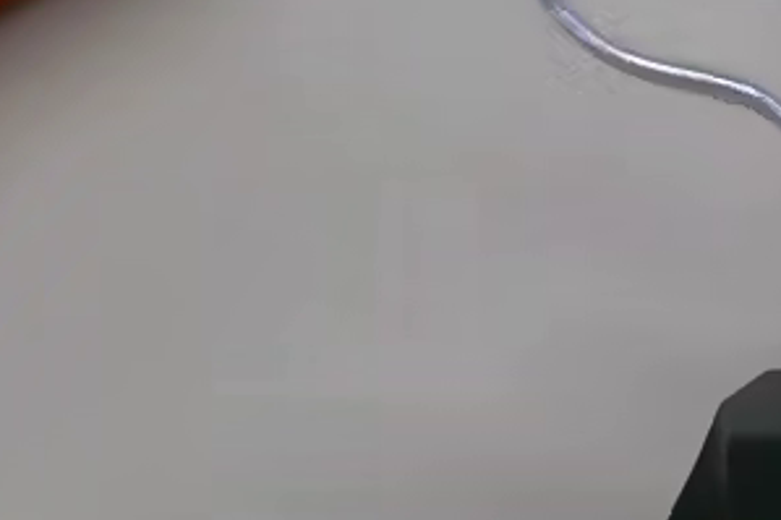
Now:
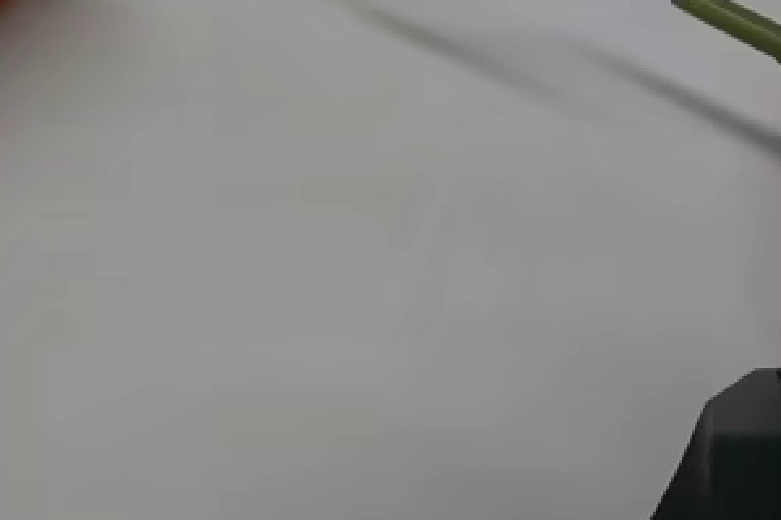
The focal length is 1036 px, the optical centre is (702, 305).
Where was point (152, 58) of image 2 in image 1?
out of view
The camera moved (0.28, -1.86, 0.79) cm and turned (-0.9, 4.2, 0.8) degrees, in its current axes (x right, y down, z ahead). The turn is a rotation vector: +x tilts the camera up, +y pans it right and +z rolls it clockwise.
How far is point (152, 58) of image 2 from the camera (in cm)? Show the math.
In image 1: out of view, so can't triangulate
Depth by eye ≈ 15.5 cm
